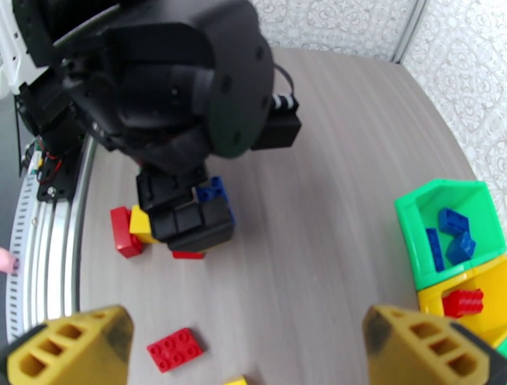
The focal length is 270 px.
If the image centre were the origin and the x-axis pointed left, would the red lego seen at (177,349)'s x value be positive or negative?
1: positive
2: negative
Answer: 1
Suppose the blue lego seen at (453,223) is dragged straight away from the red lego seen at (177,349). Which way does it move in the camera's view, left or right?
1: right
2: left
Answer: 1
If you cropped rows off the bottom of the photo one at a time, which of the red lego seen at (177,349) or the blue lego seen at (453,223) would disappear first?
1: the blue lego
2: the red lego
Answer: 2
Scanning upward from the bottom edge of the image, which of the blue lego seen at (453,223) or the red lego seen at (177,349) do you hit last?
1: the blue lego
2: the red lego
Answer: 1
